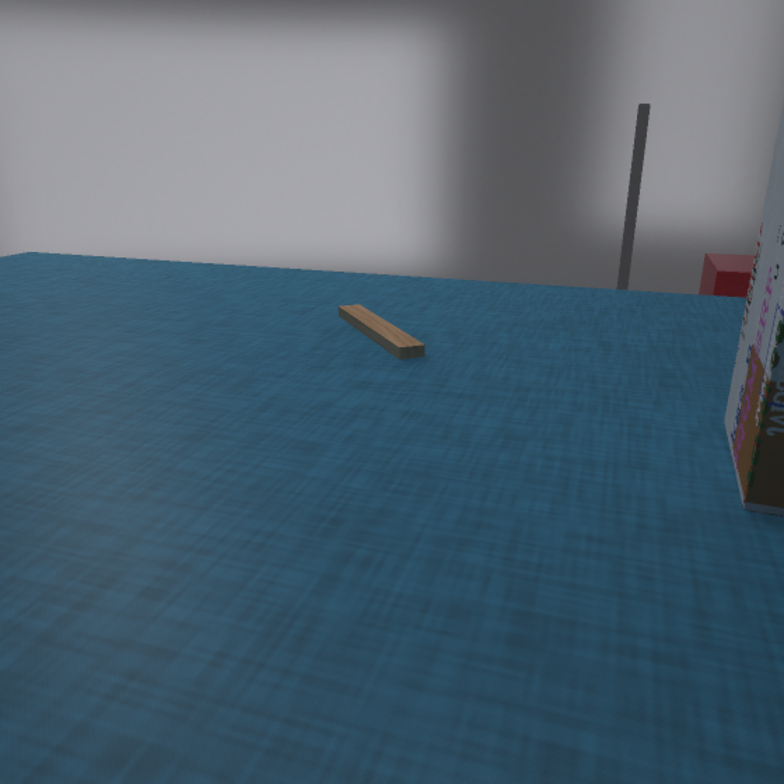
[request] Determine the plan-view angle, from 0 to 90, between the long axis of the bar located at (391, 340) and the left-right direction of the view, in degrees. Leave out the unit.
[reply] 68
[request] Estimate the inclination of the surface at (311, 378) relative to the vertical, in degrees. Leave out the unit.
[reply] 90
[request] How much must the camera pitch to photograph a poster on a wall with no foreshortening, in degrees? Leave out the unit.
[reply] 20
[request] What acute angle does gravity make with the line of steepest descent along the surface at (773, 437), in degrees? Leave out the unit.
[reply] 0
